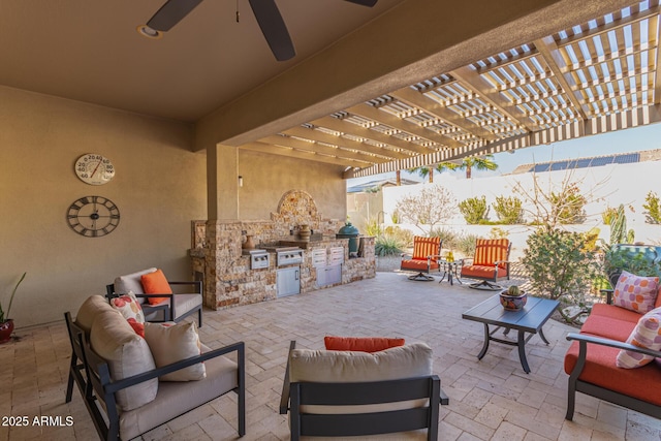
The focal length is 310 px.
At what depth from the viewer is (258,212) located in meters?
6.82

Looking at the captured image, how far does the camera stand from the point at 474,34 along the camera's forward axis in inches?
83.7

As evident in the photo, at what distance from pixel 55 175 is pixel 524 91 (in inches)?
262

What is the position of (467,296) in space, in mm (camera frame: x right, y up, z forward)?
(2524, -1409, 5645)

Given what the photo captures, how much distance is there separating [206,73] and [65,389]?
11.4 ft

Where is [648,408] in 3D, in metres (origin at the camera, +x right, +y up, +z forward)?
(1.95, -1.16, 1.88)

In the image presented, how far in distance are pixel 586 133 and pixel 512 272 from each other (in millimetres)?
4061

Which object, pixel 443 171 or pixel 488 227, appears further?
pixel 443 171

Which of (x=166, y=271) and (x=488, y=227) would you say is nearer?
(x=166, y=271)

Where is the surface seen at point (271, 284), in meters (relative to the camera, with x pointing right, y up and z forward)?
(-1.10, -1.18, 5.66)

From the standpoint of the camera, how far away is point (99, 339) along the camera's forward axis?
1.74 m

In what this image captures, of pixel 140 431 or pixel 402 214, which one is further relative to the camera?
pixel 402 214

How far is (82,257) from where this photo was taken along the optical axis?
458 cm

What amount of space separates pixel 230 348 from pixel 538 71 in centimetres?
435

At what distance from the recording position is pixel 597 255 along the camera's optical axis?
17.7 ft

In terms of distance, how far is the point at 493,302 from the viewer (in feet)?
11.9

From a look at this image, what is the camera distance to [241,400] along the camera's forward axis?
82.0 inches

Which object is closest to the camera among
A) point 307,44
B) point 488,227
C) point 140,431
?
point 140,431

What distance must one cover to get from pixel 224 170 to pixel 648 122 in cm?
637

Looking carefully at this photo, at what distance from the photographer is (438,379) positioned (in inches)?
51.9

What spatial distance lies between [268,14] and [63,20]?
7.05 feet

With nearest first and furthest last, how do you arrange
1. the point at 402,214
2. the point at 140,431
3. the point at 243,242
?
the point at 140,431 < the point at 243,242 < the point at 402,214

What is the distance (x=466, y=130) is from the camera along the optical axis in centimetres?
520
